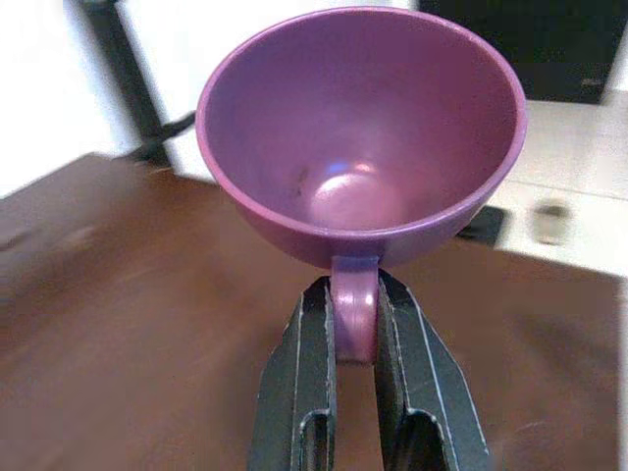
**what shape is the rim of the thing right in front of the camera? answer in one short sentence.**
its rim is round, looking like a slightly squashed oval from this angle.

**From the camera's point of view, is the surface at <285, 200> more than 40 cm away?**
No

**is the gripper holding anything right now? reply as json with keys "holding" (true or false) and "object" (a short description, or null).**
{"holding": true, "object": "purple cup-shaped object with a narrow stem or handle"}

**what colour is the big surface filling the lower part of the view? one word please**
brown

**Which lies at a shorter distance from the camera: the spot at pixel <362, 128> or the surface at <424, 451>?**
The surface at <424, 451>

